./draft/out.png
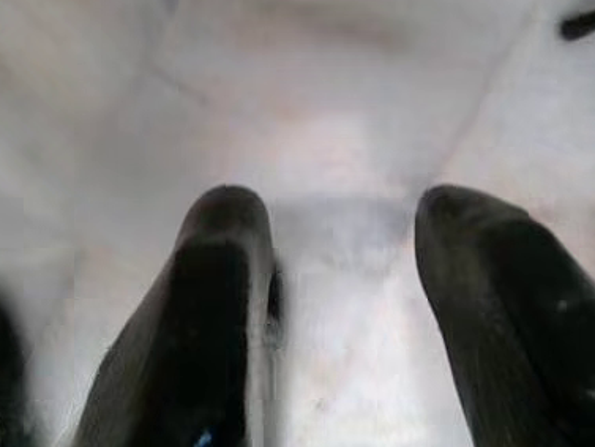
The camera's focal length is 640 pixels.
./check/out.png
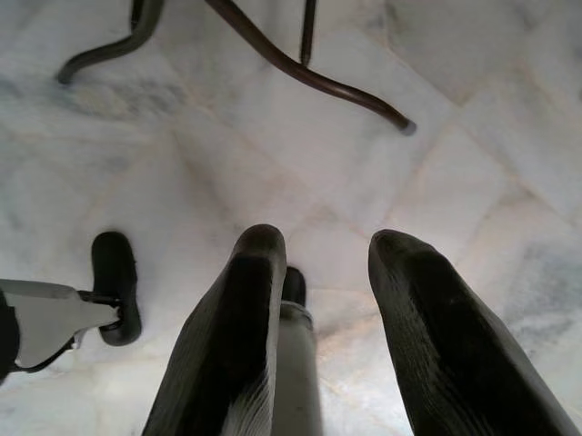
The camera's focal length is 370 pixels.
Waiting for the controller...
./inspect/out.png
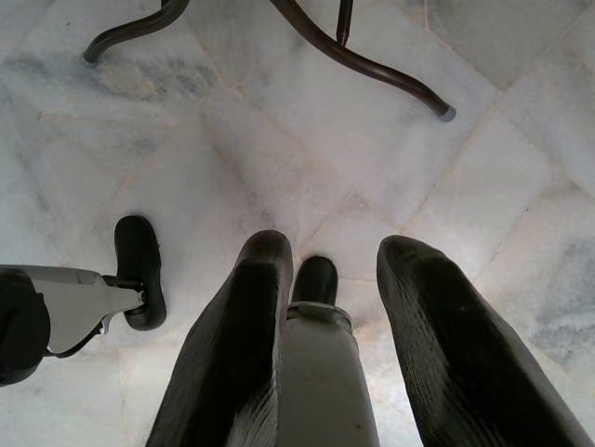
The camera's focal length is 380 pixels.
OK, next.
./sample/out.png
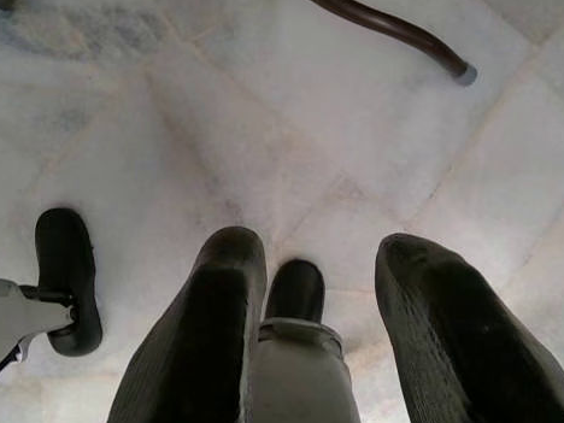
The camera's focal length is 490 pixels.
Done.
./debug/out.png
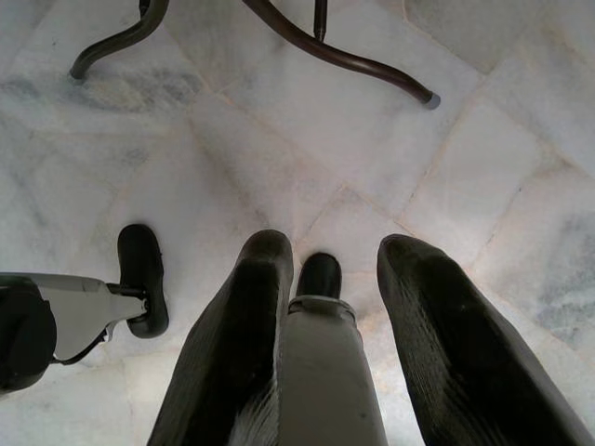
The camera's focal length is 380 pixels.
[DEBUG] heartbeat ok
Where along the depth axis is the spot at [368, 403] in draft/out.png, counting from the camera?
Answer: 67.0 cm
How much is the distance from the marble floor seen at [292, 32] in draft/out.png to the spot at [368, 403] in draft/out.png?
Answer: 39.0 cm
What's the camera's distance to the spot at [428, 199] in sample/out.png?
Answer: 65.1 cm
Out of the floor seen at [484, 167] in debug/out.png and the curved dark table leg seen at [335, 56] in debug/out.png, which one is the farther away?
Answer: the floor
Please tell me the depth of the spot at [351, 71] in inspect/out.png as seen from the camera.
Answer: 65.8 cm
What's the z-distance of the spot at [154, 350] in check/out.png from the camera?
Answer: 65.6 cm
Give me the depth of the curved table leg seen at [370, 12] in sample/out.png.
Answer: 53.4 cm
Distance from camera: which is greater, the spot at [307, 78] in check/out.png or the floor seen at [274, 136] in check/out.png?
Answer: the floor seen at [274, 136] in check/out.png
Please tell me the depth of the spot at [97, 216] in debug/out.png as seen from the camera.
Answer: 68.1 cm
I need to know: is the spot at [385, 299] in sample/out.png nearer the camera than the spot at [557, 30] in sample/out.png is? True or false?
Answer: true
